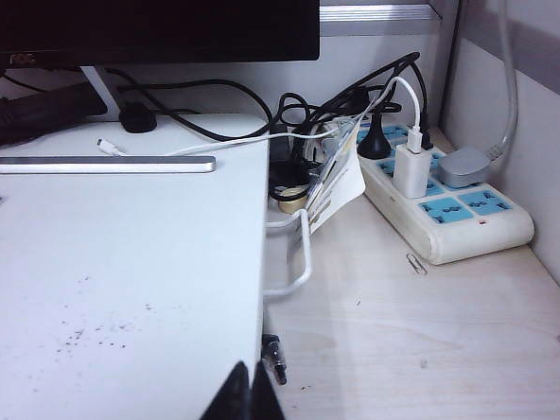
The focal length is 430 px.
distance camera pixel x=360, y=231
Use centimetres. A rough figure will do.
41 centimetres

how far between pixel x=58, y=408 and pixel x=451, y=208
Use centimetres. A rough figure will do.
32 centimetres

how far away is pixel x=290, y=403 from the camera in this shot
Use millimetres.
260 millimetres

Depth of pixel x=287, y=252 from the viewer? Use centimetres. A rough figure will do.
38 centimetres

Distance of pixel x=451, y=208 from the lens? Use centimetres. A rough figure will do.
37 centimetres

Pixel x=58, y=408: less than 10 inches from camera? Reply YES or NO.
YES

